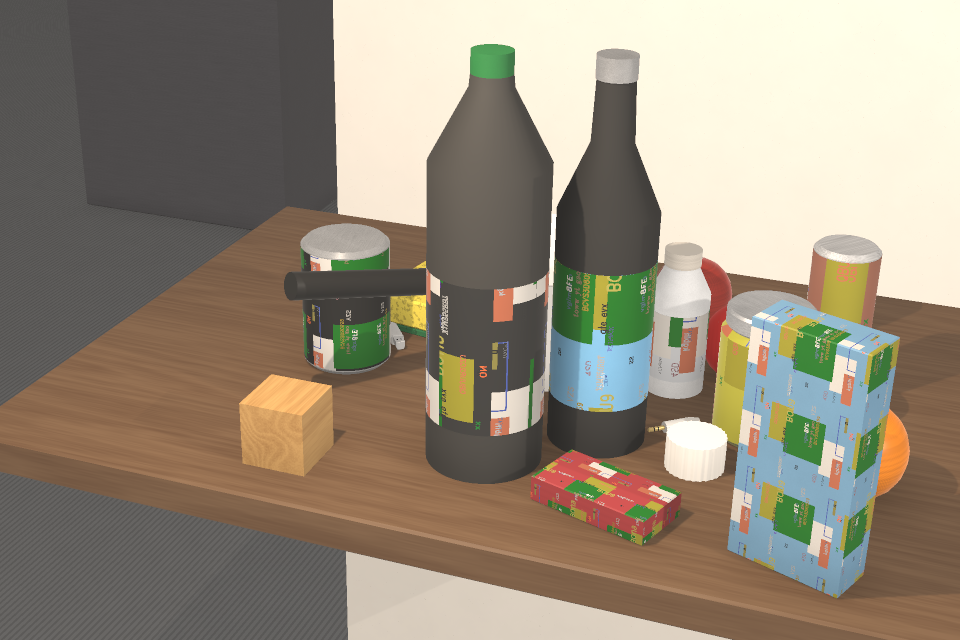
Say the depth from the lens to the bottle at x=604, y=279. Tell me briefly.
Roughly 40.6 inches from the viewpoint.
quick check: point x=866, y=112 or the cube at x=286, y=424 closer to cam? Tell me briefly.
Closer: the cube at x=286, y=424
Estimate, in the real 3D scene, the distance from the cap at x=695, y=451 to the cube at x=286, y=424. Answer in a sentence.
I get 11.7 inches.
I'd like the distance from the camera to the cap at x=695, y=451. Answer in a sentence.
The depth is 41.5 inches.
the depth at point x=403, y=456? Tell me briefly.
About 42.9 inches from the camera.
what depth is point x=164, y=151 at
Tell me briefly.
154.6 inches.
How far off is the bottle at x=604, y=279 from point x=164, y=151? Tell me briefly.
About 121.2 inches, straight-line.
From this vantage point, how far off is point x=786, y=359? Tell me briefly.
Around 35.5 inches.
